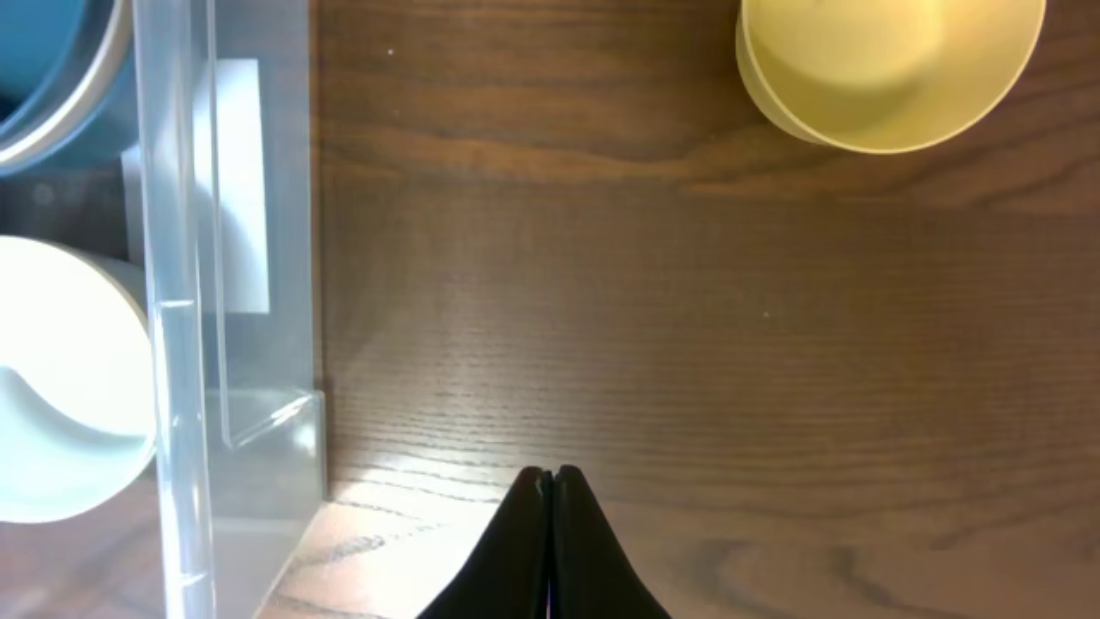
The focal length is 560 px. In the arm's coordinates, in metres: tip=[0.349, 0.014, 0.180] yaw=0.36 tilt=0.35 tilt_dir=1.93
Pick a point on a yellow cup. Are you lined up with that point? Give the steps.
Yellow cup: at (877, 76)
Where the gripper would land: (546, 346)
Error right in the picture ~ 0.158 m
Error up in the picture ~ 0.132 m
Picture right, in the arm's axes = (cos(yaw), sin(yaw)) = (cos(0.36), sin(0.36)) = (0.936, 0.352)
Picture up, in the arm's axes = (-sin(yaw), cos(yaw)) = (-0.352, 0.936)
Move = error right * picture right + error up * picture up = 0.158 * (0.936, 0.352) + 0.132 * (-0.352, 0.936) = (0.101, 0.179) m
Target = tip + move = (0.349, 0.014) + (0.101, 0.179) = (0.450, 0.193) m
Length of the move = sqrt(0.101**2 + 0.179**2) = 0.206 m
Lined up (within 0.02 m)? 0.206 >= 0.02, so no
